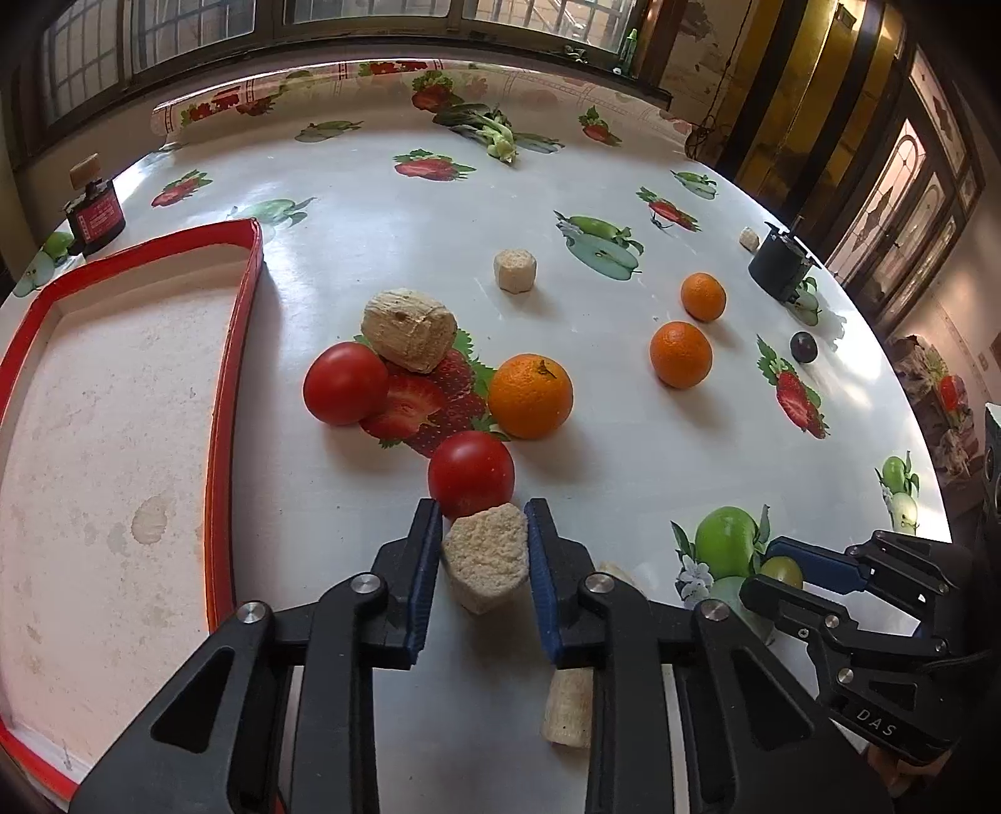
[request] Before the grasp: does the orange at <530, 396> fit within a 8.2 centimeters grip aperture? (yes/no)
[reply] Yes
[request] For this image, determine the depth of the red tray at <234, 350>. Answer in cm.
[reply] 13.8 centimeters
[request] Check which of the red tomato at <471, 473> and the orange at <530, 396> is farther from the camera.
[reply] The orange
